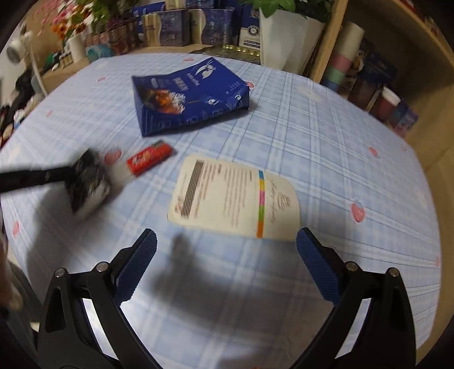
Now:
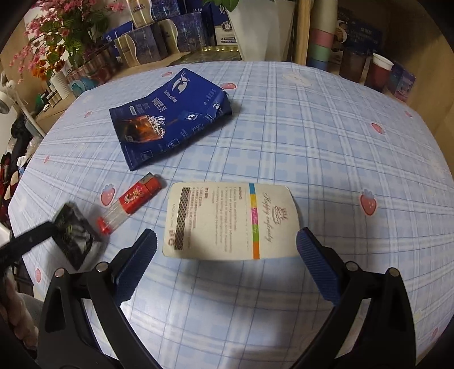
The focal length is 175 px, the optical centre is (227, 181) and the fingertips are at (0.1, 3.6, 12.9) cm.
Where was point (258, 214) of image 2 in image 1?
[265, 197]
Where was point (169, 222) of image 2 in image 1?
[179, 188]
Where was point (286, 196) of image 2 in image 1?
[289, 188]
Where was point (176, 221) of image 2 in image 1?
[187, 188]
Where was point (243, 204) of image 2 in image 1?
[252, 185]
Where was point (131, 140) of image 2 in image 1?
[151, 107]
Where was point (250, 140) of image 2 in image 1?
[262, 135]
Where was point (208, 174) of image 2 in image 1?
[221, 154]
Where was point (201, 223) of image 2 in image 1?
[212, 195]
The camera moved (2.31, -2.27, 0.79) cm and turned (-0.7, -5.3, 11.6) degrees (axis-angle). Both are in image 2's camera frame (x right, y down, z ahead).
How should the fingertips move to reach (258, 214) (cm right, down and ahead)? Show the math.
In image 1: (265, 197)
Lens distortion: small
Without the rotation = (265, 197) rotated by (0.7, 5.3, -11.6) degrees = (285, 185)
Shift in y = 185 - 214 = -29 px
Pixels from centre = 185 - 181 = 4 px
Depth = (focal length * move down - pixels from centre * move ahead) / shift = (175 * (-2.27) - 4 * 0.79) / (-29) = (-397.25 - 3.16) / (-29) = -400.41 / (-29) = 13.8 cm
Right of the camera = (x - centre x) * depth / focal length = (258 - 227) * 13.8 / 175 = 2.4 cm
Down from the camera = (y - centre y) * depth / focal length = (214 - 181) * 13.8 / 175 = 2.6 cm
Offset = (right, down, depth) - fingertips = (2.4, 2.6, 13.8) - (0.1, 3.6, 12.9) = (2.3, -1.0, 0.9) cm
If I closed now, would that point be between the fingertips? maybe
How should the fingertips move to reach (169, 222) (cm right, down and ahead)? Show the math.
In image 1: (179, 188)
Lens distortion: small
Without the rotation = (179, 188) rotated by (0.7, 5.3, -11.6) degrees = (198, 193)
Shift in x = 198 - 169 = 29 px
Pixels from centre = 198 - 227 = -29 px
Depth = (focal length * move right - pixels from centre * move ahead) / shift = (175 * 2.31 - (-29) * 0.79) / 29 = (404.25 - (-22.91)) / 29 = 427.16 / 29 = 14.7 cm
Right of the camera ≈ -5.1 cm
Down from the camera ≈ 3.6 cm
Offset = (right, down, depth) - fingertips = (-5.1, 3.6, 14.7) - (0.1, 3.6, 12.9) = (-5.2, 0.0, 1.8) cm
If I closed now, would that point be between the fingertips? no
